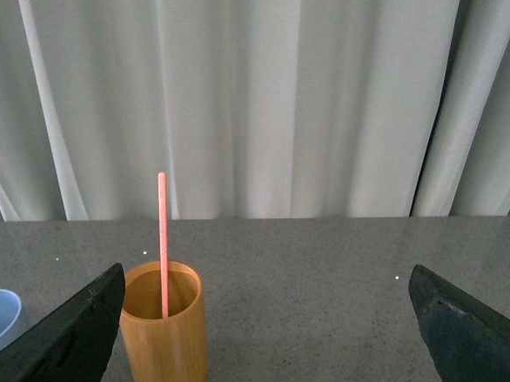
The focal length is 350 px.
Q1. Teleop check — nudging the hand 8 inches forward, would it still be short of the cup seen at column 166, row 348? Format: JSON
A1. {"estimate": false}

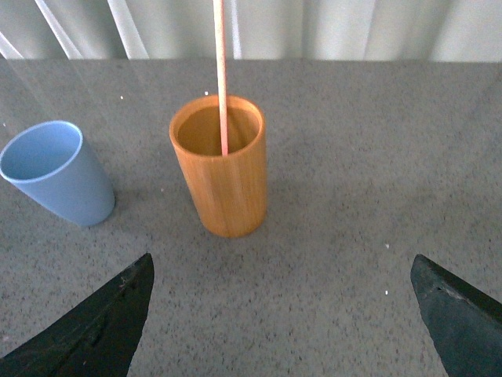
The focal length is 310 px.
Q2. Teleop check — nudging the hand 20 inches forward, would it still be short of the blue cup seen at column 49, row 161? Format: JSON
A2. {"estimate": false}

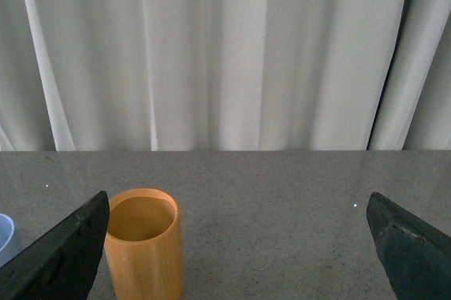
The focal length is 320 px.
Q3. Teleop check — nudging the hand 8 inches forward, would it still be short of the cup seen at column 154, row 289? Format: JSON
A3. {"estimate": false}

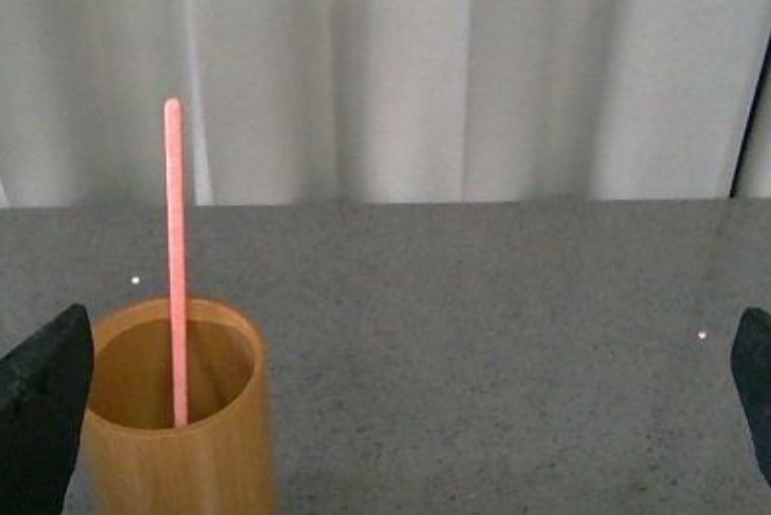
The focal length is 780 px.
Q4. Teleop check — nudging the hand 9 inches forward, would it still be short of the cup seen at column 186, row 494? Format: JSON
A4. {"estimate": false}

